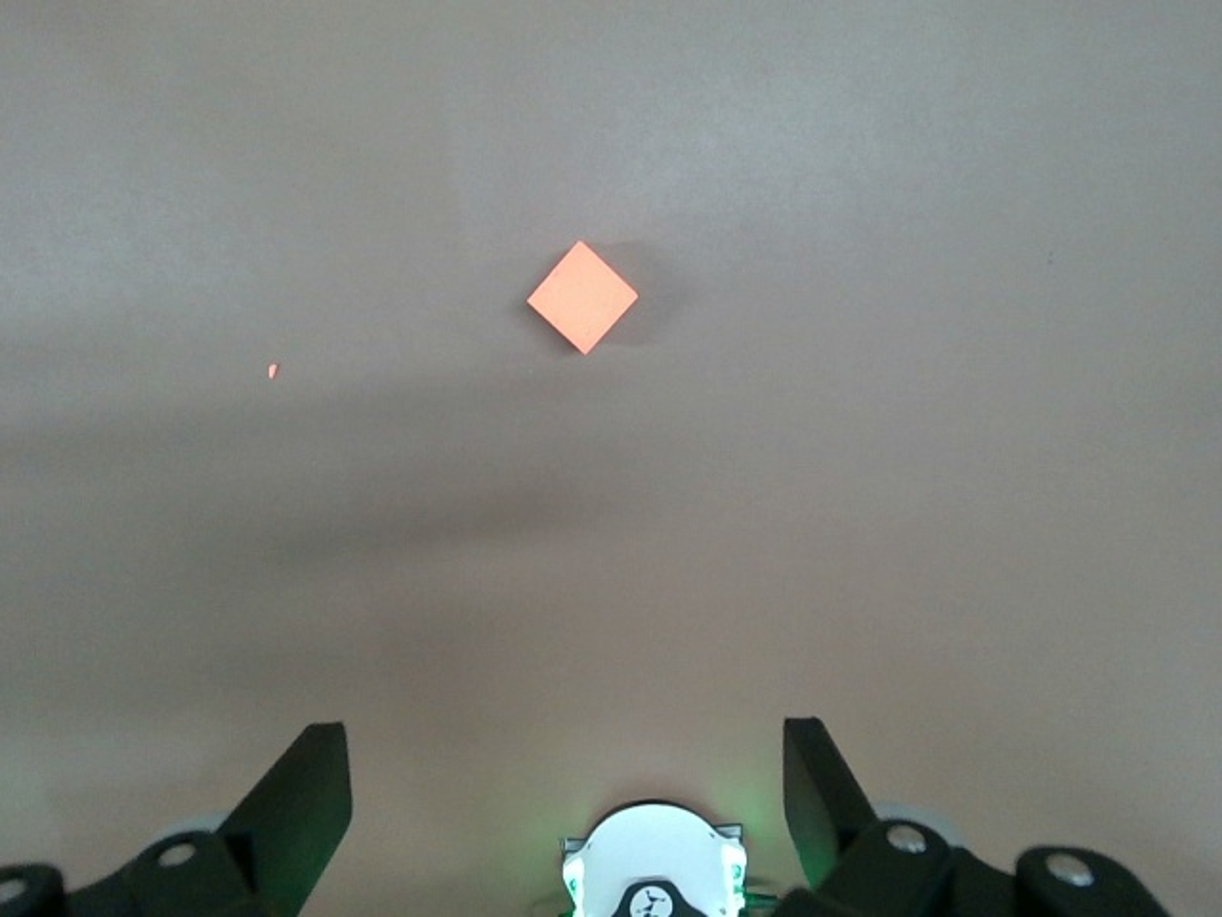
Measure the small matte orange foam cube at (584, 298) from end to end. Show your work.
Real span ≈ 6.1 cm
Endpoints: (552, 269), (612, 325)
Span in the image = √((612 - 552)² + (325 - 269)²) = 82 px
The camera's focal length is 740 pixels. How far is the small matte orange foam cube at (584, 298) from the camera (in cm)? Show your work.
Distance = focal length × real span / span in the image = 740 × 6.1 / 82 = 55.0 cm
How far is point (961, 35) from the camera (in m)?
0.546
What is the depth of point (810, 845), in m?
0.126
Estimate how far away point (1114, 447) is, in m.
0.634
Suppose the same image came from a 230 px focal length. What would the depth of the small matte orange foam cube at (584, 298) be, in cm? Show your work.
Distance = focal length × real span / span in the image = 230 × 6.1 / 82 = 17.1 cm
